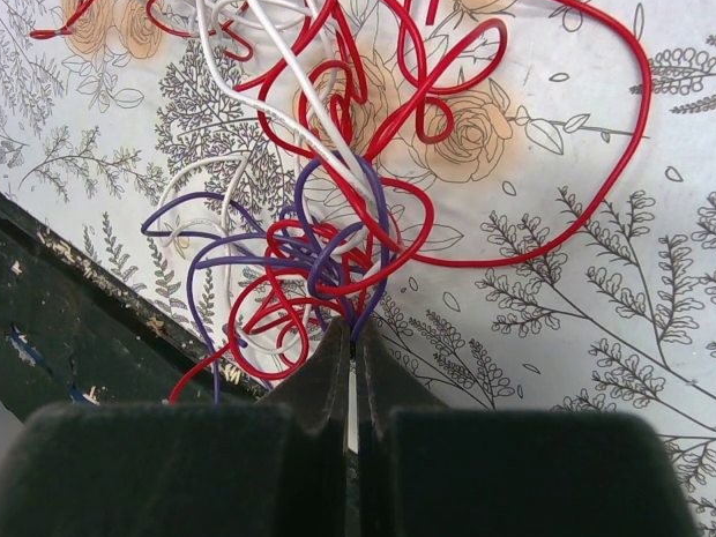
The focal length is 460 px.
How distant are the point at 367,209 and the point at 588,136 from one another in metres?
0.058

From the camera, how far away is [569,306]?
0.395ft

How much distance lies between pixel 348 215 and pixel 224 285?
66mm

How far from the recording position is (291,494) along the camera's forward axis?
0.133ft

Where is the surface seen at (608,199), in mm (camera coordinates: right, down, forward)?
(62, -17, 112)

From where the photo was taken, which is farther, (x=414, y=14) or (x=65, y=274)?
(x=65, y=274)

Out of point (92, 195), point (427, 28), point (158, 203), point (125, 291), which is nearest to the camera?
point (427, 28)

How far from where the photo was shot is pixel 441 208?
0.134 m

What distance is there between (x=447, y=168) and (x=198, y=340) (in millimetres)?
149

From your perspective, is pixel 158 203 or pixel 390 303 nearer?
pixel 390 303

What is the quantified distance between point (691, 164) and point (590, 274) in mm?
33

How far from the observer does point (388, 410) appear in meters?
0.077

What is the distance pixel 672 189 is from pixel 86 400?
29.3 centimetres

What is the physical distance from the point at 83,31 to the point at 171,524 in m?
0.246

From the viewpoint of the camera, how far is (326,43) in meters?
0.144

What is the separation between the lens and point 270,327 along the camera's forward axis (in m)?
0.173

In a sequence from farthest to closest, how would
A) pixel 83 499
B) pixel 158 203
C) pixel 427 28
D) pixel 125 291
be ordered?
pixel 125 291 → pixel 158 203 → pixel 427 28 → pixel 83 499

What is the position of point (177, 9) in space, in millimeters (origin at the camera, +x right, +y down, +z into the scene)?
(-71, -101, 176)

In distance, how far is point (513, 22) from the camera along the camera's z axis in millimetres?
117

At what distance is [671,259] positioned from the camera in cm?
10.7

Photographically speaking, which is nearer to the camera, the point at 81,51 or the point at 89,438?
the point at 89,438

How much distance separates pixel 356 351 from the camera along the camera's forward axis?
115 mm

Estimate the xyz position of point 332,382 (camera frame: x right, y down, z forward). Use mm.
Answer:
(-5, 23, 91)
